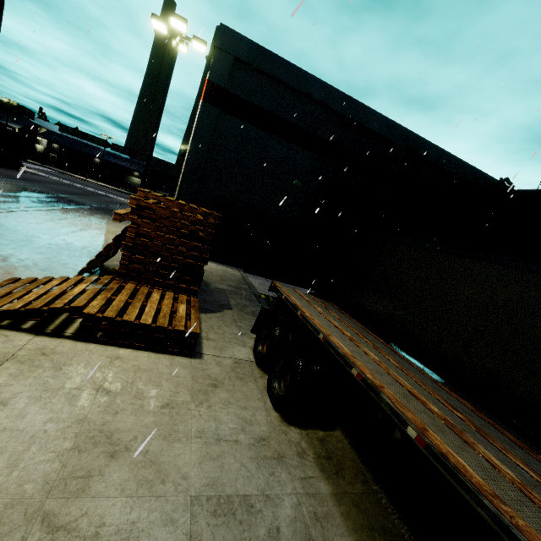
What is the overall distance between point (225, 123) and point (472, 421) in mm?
14784

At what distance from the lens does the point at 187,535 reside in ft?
8.01

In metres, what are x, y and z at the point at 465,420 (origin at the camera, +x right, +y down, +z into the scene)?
(2.43, 1.87, 3.37)

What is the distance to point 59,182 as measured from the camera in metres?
33.7

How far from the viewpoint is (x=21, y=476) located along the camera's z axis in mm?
2467

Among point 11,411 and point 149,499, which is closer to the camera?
point 149,499

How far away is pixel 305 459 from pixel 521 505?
230 cm

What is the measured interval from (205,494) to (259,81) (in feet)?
53.0

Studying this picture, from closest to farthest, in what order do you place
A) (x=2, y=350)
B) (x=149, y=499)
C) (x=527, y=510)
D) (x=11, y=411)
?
(x=527, y=510)
(x=149, y=499)
(x=11, y=411)
(x=2, y=350)

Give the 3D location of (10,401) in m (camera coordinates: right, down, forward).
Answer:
(-3.01, 1.52, 3.13)

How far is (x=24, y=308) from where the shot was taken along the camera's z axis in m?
4.29

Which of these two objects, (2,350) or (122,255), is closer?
(2,350)

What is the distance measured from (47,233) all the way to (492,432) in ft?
43.4

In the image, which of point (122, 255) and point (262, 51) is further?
point (262, 51)

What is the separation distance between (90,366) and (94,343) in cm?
66

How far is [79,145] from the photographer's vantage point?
66000 millimetres

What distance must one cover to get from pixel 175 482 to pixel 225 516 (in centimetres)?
62

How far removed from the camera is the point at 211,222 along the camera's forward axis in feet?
21.7

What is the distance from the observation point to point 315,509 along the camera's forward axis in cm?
307

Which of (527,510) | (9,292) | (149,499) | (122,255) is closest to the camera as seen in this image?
(527,510)

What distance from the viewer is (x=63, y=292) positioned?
16.9 ft

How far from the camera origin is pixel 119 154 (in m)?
72.2

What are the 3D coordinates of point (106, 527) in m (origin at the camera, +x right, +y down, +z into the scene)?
(-1.40, 2.19, 2.31)
